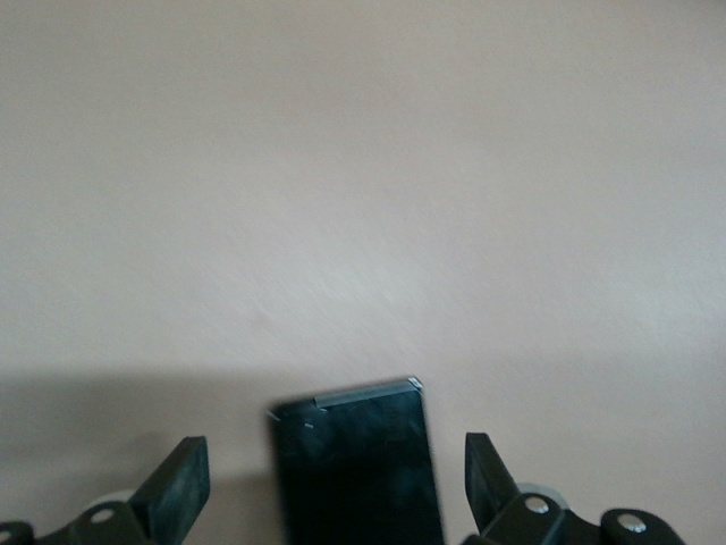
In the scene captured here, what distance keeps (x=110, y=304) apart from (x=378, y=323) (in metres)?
0.120

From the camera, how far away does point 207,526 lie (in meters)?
0.184

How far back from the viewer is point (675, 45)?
309 millimetres

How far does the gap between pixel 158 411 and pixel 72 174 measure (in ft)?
0.358

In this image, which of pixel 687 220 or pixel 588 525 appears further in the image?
pixel 687 220

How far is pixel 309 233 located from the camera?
21.5 centimetres

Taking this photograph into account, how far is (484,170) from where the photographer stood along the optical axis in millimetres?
249

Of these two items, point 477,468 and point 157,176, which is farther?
point 157,176

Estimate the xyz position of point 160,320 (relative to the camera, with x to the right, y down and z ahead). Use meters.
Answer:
(-0.090, 0.019, 0.191)

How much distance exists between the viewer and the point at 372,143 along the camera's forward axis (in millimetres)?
232

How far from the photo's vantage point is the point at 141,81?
0.203m

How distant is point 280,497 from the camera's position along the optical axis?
0.632 ft

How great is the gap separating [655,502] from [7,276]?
0.343m

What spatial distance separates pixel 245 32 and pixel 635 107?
0.250 m

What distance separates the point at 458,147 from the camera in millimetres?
247

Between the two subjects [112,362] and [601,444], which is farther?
[601,444]

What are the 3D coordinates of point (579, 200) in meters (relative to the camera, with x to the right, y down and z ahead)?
(0.129, -0.047, 0.265)
